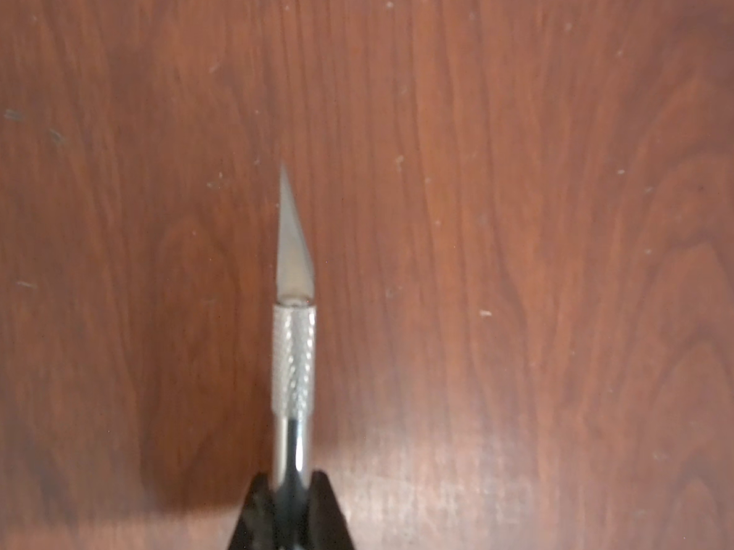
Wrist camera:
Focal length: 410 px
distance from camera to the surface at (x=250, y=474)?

around 10.5 centimetres

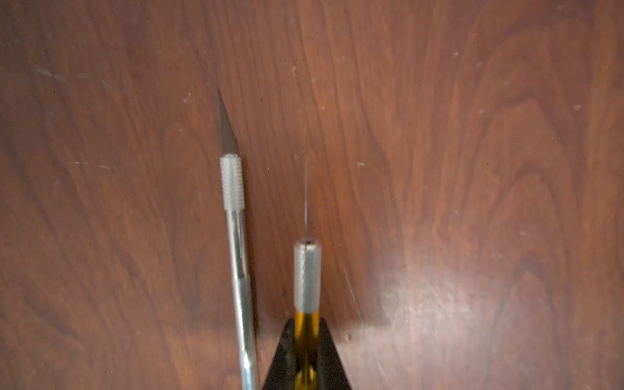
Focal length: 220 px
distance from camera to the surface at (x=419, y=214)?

around 9.2 centimetres

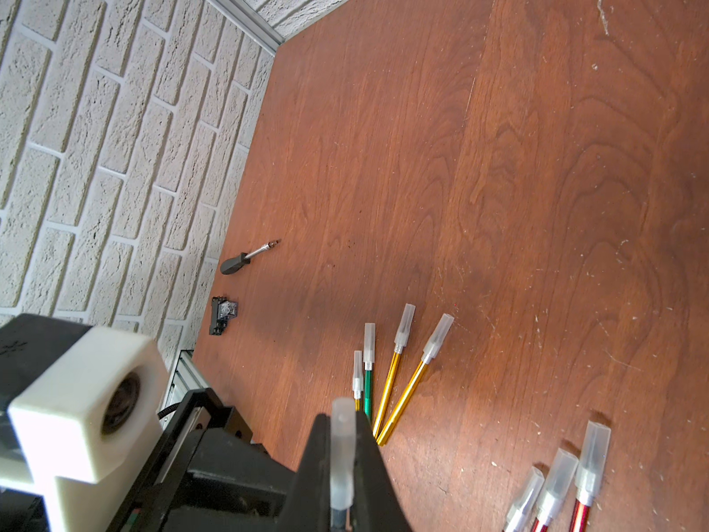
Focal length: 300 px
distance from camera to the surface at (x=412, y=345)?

around 30.5 centimetres

